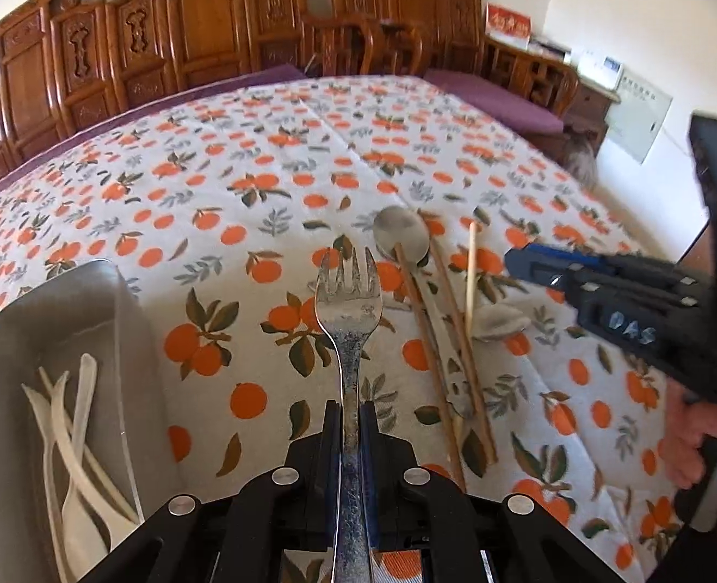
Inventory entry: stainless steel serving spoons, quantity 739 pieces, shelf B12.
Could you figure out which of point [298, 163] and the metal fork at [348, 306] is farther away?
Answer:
Point [298, 163].
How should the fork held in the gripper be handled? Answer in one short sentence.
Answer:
Grip it firmly by the handle and keep the tines pointed away from people.
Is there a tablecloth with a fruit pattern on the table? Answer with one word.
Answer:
Yes
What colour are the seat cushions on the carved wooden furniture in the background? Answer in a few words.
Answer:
Purple
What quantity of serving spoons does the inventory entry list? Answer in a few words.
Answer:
739 pieces
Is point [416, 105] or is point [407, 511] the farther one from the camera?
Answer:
Point [416, 105].
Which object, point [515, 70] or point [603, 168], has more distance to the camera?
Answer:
Point [603, 168].
